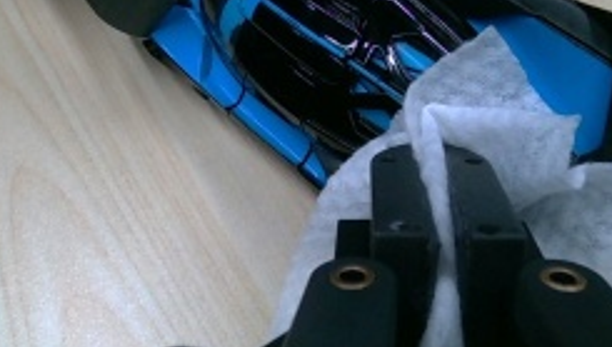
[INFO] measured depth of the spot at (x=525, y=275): 67 millimetres
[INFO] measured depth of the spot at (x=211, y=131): 161 millimetres
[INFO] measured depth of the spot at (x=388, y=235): 72 millimetres
